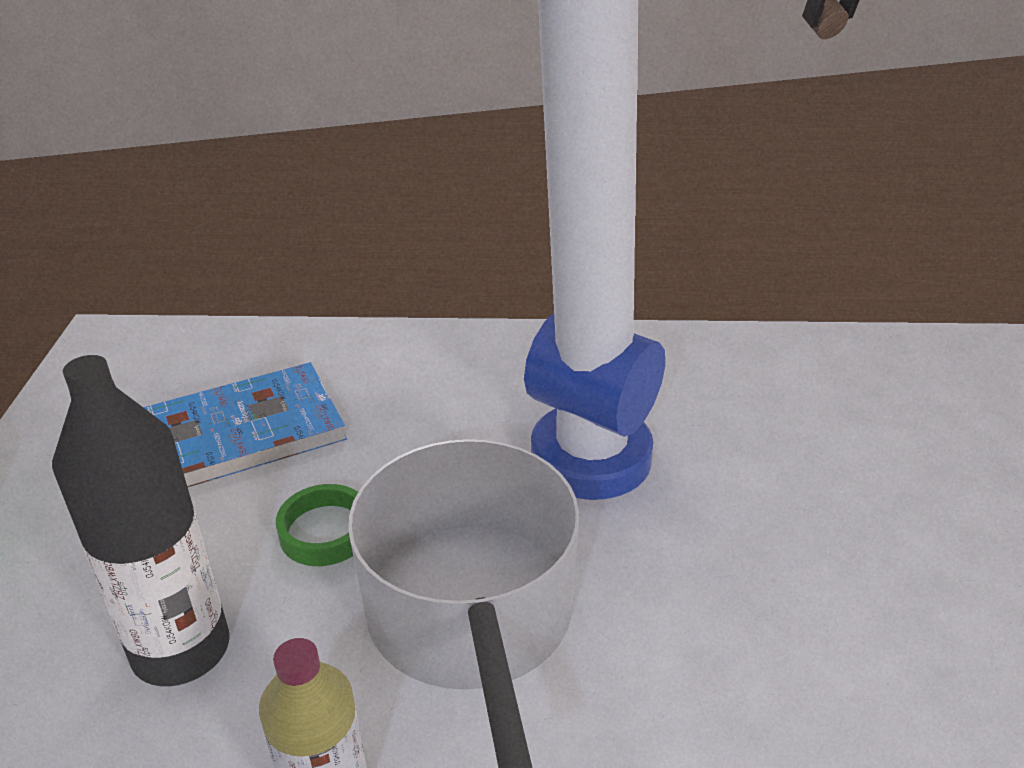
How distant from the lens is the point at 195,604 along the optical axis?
2.679 ft

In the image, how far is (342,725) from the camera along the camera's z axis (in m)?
0.69

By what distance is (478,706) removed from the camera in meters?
0.83

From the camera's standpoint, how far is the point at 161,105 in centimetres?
355.9

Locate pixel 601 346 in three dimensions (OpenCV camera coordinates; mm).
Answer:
(85, -36, 933)

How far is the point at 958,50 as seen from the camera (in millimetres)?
4197

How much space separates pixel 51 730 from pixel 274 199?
8.657ft

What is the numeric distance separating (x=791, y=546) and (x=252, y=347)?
70.7 centimetres

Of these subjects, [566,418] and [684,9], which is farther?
[684,9]

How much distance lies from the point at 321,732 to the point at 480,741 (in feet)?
0.57

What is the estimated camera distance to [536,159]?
11.444 ft

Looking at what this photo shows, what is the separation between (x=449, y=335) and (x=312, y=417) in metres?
0.24

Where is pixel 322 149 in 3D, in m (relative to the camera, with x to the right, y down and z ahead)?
(-0.693, -0.858, 3.582)

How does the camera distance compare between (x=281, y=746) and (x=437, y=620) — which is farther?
(x=437, y=620)

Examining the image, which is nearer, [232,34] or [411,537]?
[411,537]

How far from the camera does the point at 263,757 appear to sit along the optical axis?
31.27 inches

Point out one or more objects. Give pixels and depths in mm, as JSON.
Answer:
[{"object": "bottle", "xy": [309, 712], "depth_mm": 672}]

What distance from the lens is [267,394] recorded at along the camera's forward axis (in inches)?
45.15
